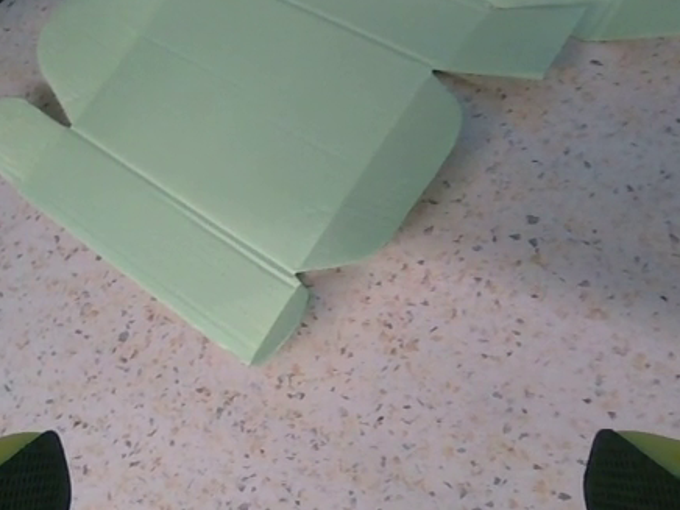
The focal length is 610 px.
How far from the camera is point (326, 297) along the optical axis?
23.9 centimetres

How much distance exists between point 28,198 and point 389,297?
0.180m

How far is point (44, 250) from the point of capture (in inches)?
10.80

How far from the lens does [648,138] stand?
0.749 feet

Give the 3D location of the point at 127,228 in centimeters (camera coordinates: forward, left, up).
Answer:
(26.7, 9.5, 1.2)

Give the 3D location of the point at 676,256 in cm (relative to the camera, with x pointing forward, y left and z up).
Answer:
(21.5, -11.7, 0.0)

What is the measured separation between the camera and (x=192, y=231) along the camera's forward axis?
0.852ft

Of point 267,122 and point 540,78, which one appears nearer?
point 540,78

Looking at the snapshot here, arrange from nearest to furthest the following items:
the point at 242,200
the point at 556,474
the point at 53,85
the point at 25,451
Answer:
1. the point at 25,451
2. the point at 556,474
3. the point at 242,200
4. the point at 53,85

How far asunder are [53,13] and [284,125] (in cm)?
14.8

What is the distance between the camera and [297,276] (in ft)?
0.801

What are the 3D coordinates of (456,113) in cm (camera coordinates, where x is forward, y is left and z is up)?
(24.7, -4.7, 5.8)

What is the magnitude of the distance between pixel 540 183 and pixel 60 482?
194 millimetres

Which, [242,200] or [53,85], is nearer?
[242,200]

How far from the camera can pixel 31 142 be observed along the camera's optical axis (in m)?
0.291

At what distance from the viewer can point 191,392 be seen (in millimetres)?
241

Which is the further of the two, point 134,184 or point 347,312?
point 134,184

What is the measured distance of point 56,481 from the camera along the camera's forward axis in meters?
0.090

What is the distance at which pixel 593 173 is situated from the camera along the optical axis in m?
0.229

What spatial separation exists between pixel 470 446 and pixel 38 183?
0.225 metres

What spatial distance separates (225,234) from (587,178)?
0.473ft

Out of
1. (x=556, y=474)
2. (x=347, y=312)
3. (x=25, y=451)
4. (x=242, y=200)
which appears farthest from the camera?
(x=242, y=200)

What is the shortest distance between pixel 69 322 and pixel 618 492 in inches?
9.23
